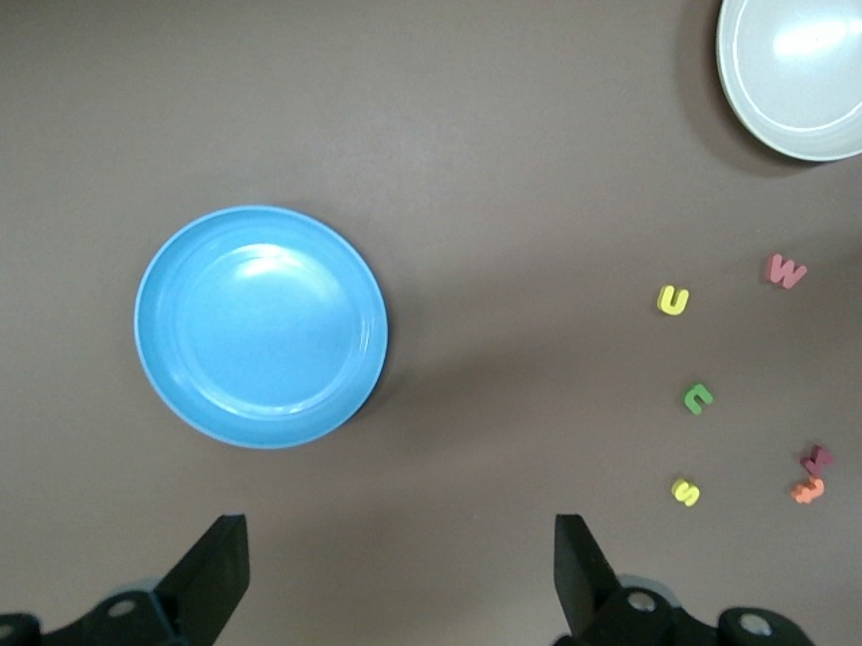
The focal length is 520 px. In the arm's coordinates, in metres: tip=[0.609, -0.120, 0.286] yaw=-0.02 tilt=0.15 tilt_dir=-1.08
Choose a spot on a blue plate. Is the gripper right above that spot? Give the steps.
Blue plate: at (261, 327)
Where the gripper would land: (397, 328)
Gap right in the image ≈ -0.112 m
Gap up in the image ≈ 0.007 m
Image right, in the arm's axes = (cos(yaw), sin(yaw)) = (cos(-0.02), sin(-0.02)) = (1.000, -0.020)
Image up, in the arm's axes = (-sin(yaw), cos(yaw)) = (0.020, 1.000)
Move = gap right · image right + gap up · image up = -0.112 · (1.000, -0.020) + 0.007 · (0.020, 1.000) = (-0.112, 0.009) m
Goal = tip + move = (0.609, -0.120) + (-0.112, 0.009) = (0.497, -0.111) m
Distance to move = √((-0.112)² + 0.009²) = 0.112 m
Lined up (within 0.02 m)? 0.112 ≥ 0.02, so no
